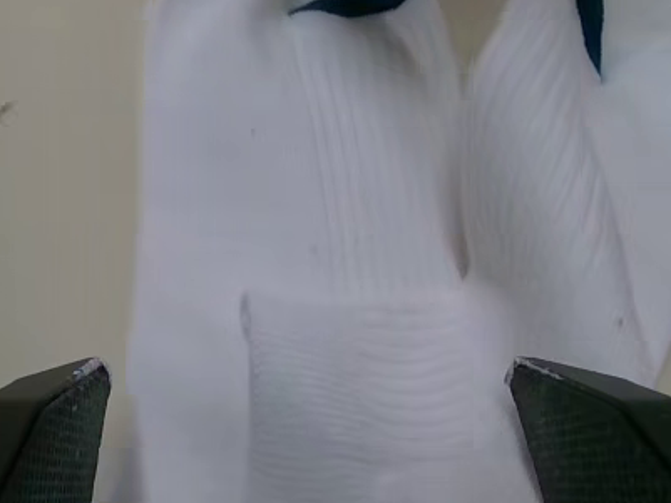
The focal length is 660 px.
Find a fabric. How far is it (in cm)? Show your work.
Position in the image: (365, 231)
Opposite edges: (135, 295), (661, 361)
Apparent size = sqrt((661 - 135)^2 + (361 - 295)^2) = 530 px
Real size: about 10.2 cm
Depth = focal length * real size / apparent size = 660 * 10.2 / 530 = 12.7 cm
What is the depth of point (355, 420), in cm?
10.6
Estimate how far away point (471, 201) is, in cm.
13.4
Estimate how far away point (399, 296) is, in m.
0.12
